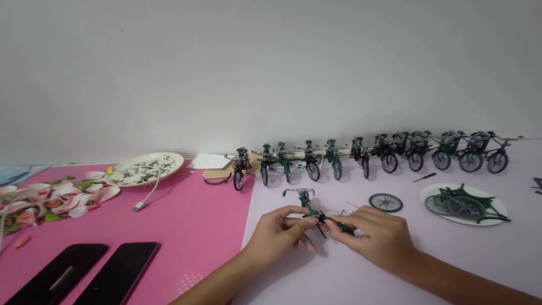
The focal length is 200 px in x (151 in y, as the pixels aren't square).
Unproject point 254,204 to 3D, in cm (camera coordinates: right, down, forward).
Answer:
(-4.0, 16.2, 46.3)

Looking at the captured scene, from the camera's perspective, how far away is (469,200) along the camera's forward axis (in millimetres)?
359

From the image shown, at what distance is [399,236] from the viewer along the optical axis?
0.218 meters

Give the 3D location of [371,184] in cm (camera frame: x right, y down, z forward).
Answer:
(24.8, 10.4, 47.7)

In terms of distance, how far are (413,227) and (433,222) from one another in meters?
0.043

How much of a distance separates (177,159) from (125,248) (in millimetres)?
352

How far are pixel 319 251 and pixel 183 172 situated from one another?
50.1 cm

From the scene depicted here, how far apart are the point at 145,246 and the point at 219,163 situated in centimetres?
35.6

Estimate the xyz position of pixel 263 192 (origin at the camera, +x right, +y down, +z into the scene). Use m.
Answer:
(-0.018, 0.133, 0.499)

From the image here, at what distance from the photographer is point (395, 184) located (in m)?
0.464

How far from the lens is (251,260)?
253 millimetres

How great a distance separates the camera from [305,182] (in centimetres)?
51.3

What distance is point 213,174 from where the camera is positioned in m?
0.605

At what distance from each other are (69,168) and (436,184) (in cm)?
114.6

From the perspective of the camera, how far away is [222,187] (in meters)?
0.541

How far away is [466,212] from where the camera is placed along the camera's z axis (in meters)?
0.341

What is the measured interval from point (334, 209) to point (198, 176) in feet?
1.319

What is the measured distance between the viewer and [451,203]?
36.1 cm
